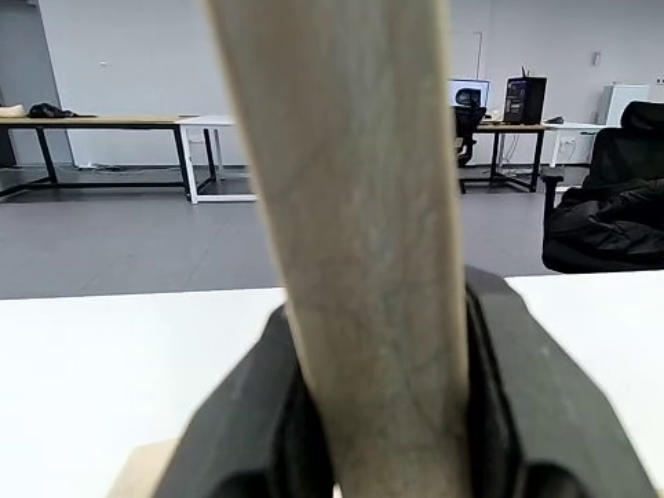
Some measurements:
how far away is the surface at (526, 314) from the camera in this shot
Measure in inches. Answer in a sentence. Measured from the camera, the surface at (526, 314) is 2.5 inches away.
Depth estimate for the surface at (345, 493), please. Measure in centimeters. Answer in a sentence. In this image, the depth of the surface at (345, 493) is roughly 6.6 centimeters.
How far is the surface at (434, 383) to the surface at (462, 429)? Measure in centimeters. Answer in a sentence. In the real scene, the surface at (434, 383) and the surface at (462, 429) are separated by 0.9 centimeters, point to point.
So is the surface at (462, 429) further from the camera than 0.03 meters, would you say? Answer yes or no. yes
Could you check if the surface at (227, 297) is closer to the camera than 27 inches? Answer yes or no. yes
